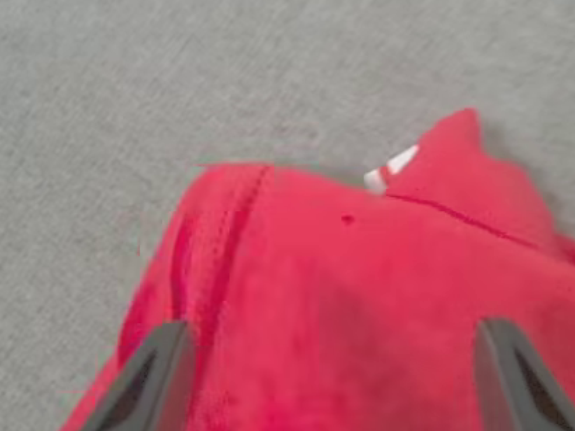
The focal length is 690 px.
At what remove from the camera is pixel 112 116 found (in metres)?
0.24

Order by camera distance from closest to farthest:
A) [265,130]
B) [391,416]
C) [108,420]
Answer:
[108,420]
[391,416]
[265,130]

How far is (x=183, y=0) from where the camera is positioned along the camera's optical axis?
25.2 centimetres

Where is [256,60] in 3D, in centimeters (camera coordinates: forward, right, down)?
(22.9, -1.0, -5.1)

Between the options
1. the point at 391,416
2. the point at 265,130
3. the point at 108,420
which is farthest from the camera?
the point at 265,130

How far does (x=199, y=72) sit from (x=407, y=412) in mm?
138

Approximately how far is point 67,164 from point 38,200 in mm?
16

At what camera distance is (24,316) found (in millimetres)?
231

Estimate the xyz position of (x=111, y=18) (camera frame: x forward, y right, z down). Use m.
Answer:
(0.263, -0.066, -0.074)

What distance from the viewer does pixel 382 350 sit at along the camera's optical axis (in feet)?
0.51

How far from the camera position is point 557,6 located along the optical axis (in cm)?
19.7

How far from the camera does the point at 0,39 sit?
283mm

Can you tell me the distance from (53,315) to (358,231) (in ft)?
0.38

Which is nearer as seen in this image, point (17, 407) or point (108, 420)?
point (108, 420)

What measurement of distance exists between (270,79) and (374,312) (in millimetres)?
99

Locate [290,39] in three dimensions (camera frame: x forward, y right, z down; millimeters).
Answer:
(227, 1, -58)

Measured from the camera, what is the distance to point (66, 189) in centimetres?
24.1

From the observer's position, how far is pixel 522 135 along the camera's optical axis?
7.28 inches

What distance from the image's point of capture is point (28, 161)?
0.829ft

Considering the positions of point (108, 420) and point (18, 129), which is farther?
point (18, 129)

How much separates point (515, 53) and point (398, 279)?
0.08m

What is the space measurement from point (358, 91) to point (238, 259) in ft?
0.23
